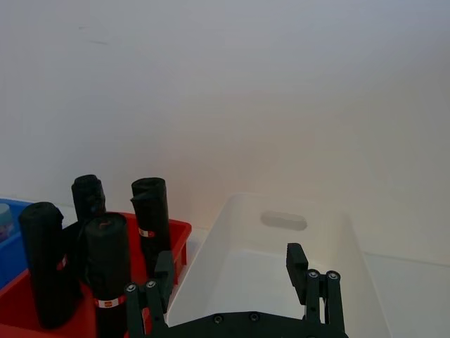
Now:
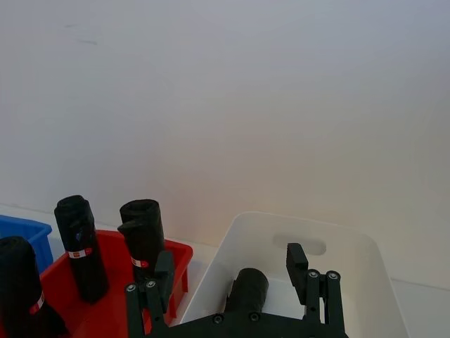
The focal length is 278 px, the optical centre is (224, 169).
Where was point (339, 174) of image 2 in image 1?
[318, 160]
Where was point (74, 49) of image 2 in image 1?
[85, 48]
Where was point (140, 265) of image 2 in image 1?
[147, 235]
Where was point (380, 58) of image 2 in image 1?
[348, 62]
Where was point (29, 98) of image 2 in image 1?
[37, 92]
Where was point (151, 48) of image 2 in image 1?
[156, 49]
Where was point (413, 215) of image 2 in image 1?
[378, 195]
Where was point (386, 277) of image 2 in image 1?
[355, 238]
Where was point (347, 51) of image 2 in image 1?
[323, 55]
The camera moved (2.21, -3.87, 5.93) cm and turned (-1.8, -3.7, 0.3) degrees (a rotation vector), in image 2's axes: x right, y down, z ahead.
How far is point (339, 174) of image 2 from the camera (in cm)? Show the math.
In image 1: (318, 160)
Lens distortion: small
Without the rotation = (318, 160) rotated by (1.8, 3.7, -0.3) degrees = (339, 150)
Disparity in y = 150 - 174 = -24 px
Pixels from centre = 150 - 169 = -19 px
Depth = (focal length * move down - pixels from centre * move ahead) / disparity = (278 * (-3.87) - (-19) * 5.93) / (-24) = (-1075.86 - (-112.67)) / (-24) = -963.19 / (-24) = 40.1 cm
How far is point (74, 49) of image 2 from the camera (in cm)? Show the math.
In image 1: (85, 48)
Lens distortion: small
Without the rotation = (85, 48) rotated by (1.8, 3.7, -0.3) degrees = (104, 42)
Disparity in x = 104 - 74 = 30 px
Pixels from centre = 104 - 224 = -120 px
Depth = (focal length * move right - pixels from centre * move ahead) / disparity = (278 * 2.21 - (-120) * 5.93) / 30 = (614.38 - (-711.6)) / 30 = 1325.98 / 30 = 44.2 cm
